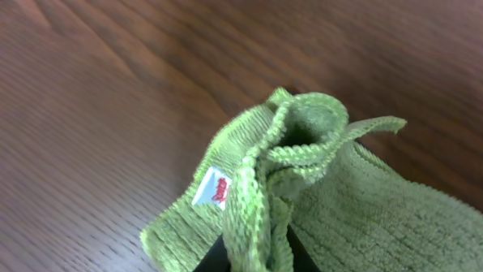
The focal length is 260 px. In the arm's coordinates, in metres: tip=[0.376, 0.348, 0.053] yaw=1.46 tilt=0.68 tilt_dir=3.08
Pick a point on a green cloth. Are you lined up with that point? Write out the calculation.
Green cloth: at (393, 238)
Spot straight below the gripper: (256, 241)
Offset right in the picture ≈ 0.066 m
Offset up in the picture ≈ -0.002 m
Picture right, in the arm's axes = (cos(yaw), sin(yaw)) = (cos(1.46), sin(1.46)) = (0.111, 0.994)
Picture up, in the arm's axes = (-sin(yaw), cos(yaw)) = (-0.994, 0.111)
Move = offset right × picture right + offset up × picture up = 0.066 × (0.111, 0.994) + (-0.002) × (-0.994, 0.111) = (0.009, 0.065) m
Target = tip + move = (0.376, 0.348) + (0.009, 0.065) = (0.385, 0.413) m
Length of the move = √(0.009² + 0.065²) = 0.066 m
Lined up (within 0.02 m)? 0.066 ≥ 0.02, so no
